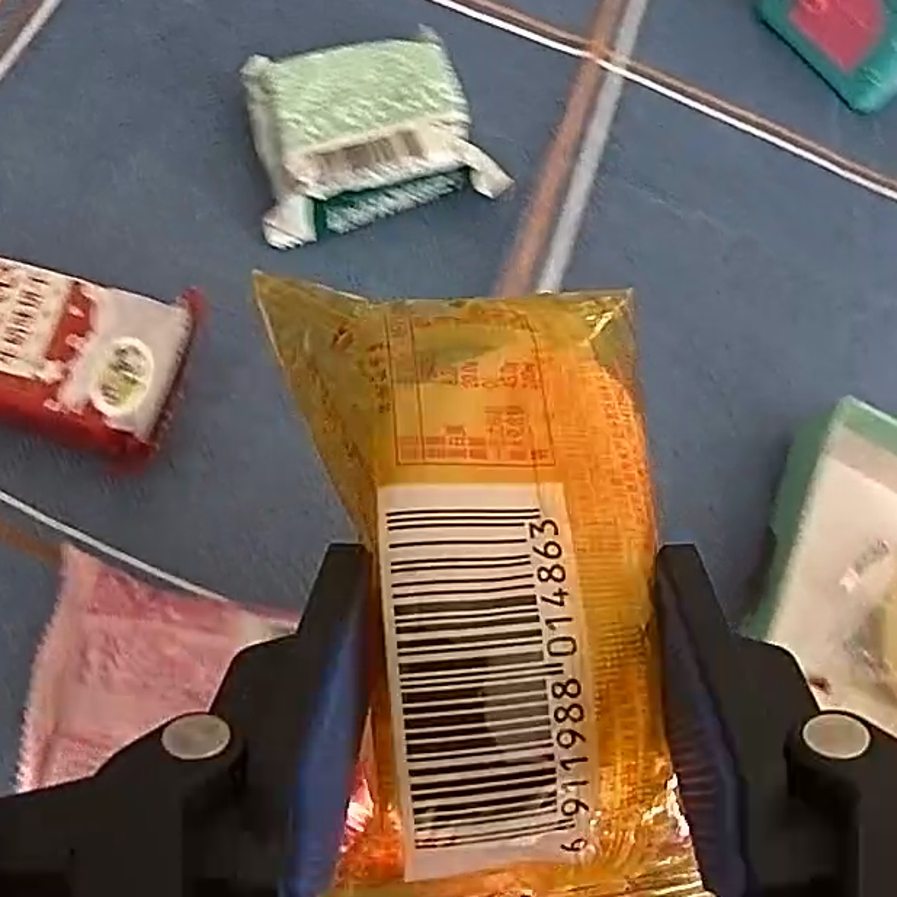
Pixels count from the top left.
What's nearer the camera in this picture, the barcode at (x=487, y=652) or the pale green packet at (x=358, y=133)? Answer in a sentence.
I'd say the barcode.

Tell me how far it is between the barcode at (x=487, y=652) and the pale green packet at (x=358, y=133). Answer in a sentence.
It's about 18.8 cm.

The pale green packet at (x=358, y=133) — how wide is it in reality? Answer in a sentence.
I'd say 6.4 cm.

